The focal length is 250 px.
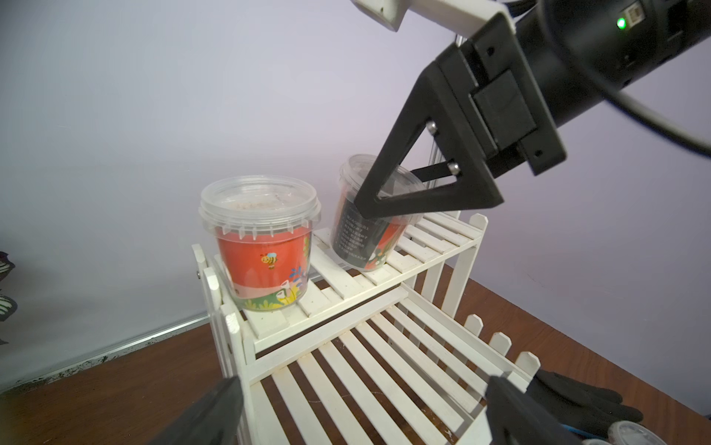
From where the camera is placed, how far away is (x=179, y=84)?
37.2 cm

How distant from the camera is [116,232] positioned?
406mm

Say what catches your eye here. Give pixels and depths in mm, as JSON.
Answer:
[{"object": "seed container", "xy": [360, 247], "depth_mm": 188}]

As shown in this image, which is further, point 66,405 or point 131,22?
point 66,405

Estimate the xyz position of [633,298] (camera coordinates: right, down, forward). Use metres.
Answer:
(0.561, 0.106, 0.504)

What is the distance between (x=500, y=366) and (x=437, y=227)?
0.600 ft

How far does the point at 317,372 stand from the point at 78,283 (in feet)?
1.42

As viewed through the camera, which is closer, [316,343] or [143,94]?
[316,343]

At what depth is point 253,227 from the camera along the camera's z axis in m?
0.13

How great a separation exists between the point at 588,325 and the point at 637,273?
0.14 m

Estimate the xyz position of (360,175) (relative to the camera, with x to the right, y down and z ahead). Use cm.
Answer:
(0.3, -4.2, 17.2)

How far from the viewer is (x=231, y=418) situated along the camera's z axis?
8.5cm

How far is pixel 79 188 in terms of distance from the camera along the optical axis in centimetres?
35.9

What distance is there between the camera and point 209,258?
193 millimetres

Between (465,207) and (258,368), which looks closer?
(465,207)

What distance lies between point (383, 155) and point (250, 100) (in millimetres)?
397

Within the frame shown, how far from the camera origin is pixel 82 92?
322mm

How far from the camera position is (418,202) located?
140 mm
